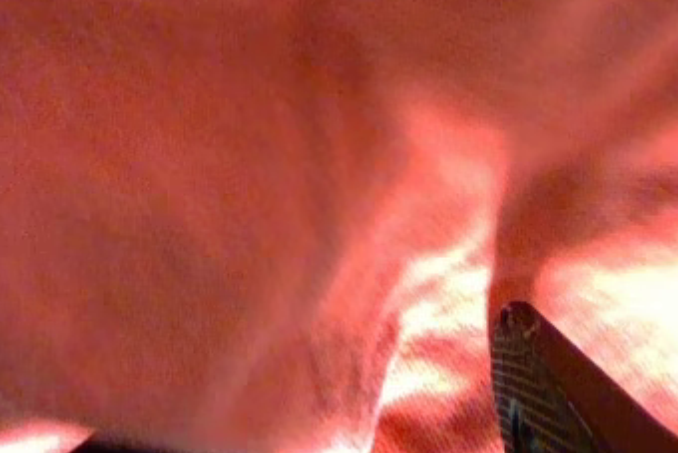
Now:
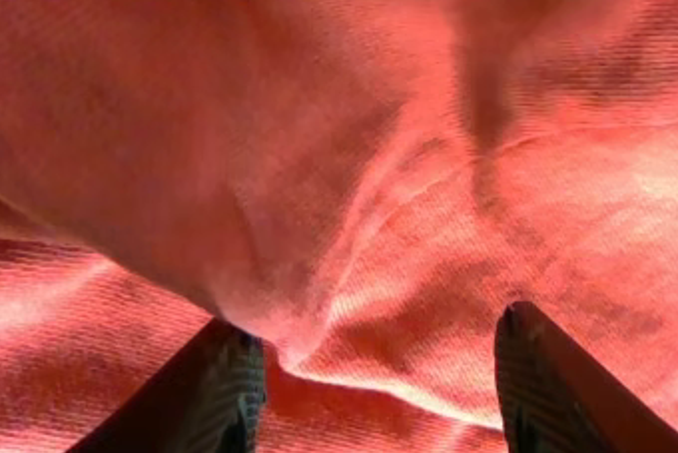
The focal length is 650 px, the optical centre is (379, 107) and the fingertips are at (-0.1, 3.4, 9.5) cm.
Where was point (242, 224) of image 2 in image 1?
[309, 356]
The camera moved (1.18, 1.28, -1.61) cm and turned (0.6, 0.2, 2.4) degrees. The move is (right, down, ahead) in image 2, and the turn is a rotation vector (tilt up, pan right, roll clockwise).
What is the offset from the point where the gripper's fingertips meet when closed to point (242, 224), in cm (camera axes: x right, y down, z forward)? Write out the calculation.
In image 1: (309, 356)
Lens distortion: small
With the camera's turn undone = (309, 356) rotated by (-0.6, -0.2, -2.4) degrees = (317, 367)
Parallax in y = 367 - 224 = 143 px
Pixels from centre = 367 - 107 = 260 px
Depth = (focal length * move down - pixels from centre * move ahead) / parallax = (650 * 1.28 - 260 * (-1.61)) / 143 = (832 - (-418.6)) / 143 = 1250.6 / 143 = 8.7 cm
Right of the camera = (x - centre x) * depth / focal length = (242 - 379) * 8.7 / 650 = -1.8 cm
Down from the camera = (y - centre y) * depth / focal length = (224 - 107) * 8.7 / 650 = 1.6 cm
Offset = (right, down, depth) - fingertips = (-1.8, 1.6, 8.7) - (-0.1, 3.4, 9.5) = (-1.7, -1.8, -0.8) cm
Between the fingers? no
